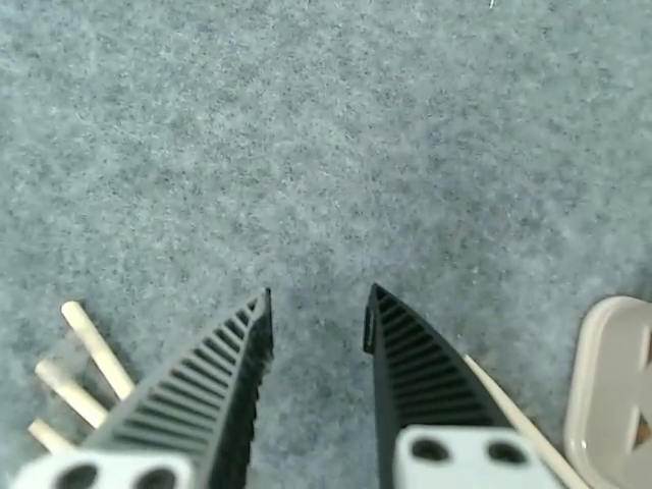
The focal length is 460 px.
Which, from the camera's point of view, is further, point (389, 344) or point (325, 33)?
point (325, 33)

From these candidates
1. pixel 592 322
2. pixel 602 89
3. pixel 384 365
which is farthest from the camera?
pixel 602 89

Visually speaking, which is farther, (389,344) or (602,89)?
(602,89)

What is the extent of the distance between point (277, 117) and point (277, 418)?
0.107 meters

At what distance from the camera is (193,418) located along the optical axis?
0.084m

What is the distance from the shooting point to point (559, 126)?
19.0 centimetres

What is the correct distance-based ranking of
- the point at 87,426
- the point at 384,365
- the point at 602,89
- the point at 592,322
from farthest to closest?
the point at 602,89, the point at 592,322, the point at 87,426, the point at 384,365

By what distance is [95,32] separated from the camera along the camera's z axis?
0.558 ft

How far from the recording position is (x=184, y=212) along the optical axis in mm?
161

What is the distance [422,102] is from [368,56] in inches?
1.11

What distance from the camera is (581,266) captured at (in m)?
0.179

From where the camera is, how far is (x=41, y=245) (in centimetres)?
15.3

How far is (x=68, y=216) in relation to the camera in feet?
0.511

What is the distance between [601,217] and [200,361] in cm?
16.6

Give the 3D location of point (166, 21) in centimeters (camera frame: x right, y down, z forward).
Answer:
(-6.0, -8.5, 17.5)

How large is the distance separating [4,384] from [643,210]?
0.791 ft

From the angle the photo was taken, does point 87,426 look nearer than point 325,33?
Yes

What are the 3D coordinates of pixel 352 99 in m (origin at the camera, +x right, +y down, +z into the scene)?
(0.011, -0.057, 0.179)

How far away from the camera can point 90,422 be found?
0.465 ft

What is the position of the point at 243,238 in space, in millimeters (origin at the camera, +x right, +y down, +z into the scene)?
(-29, -2, 162)

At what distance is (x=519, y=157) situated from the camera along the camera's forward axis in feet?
0.606

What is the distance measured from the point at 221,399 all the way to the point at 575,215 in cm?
15.7

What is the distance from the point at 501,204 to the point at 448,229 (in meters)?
0.025
